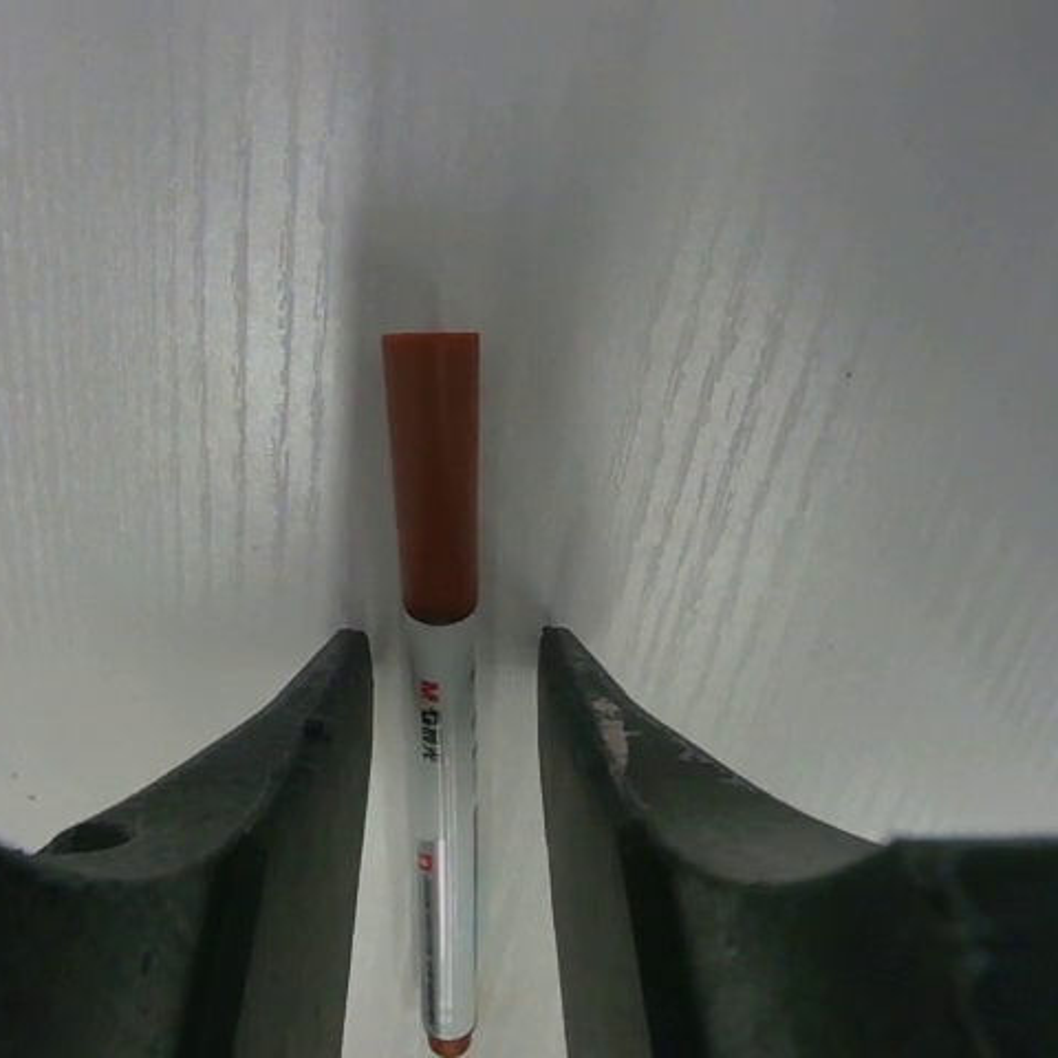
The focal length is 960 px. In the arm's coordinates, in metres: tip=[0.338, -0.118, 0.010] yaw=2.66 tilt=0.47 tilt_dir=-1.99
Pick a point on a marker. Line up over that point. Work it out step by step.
Marker: at (441, 728)
Where the gripper would land: (452, 650)
Gap right in the picture ≈ -0.001 m
Gap up in the picture ≈ -0.009 m
Picture right, in the arm's axes = (cos(yaw), sin(yaw)) = (cos(2.66), sin(2.66)) = (-0.886, 0.463)
Picture up, in the arm's axes = (-sin(yaw), cos(yaw)) = (-0.463, -0.886)
Move = gap right * picture right + gap up * picture up = -0.001 * (-0.886, 0.463) + (-0.009) * (-0.463, -0.886) = (0.005, 0.008) m
Target = tip + move = (0.338, -0.118) + (0.005, 0.008) = (0.343, -0.110) m
Distance to move = sqrt(0.005^2 + 0.008^2) = 0.009 m
Lined up to begin with (within 0.02 m)? 0.009 < 0.02, so yes
